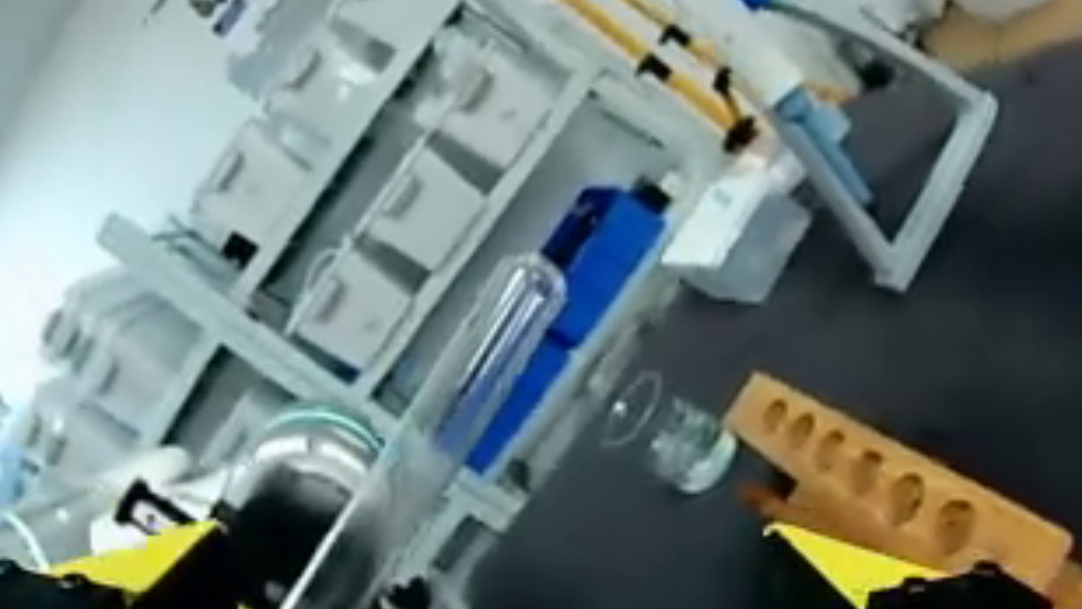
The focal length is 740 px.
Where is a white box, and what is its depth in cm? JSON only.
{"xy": [432, 201], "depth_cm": 185.5}
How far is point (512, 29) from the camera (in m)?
2.247
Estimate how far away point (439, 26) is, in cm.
186.0
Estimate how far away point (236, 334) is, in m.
1.908
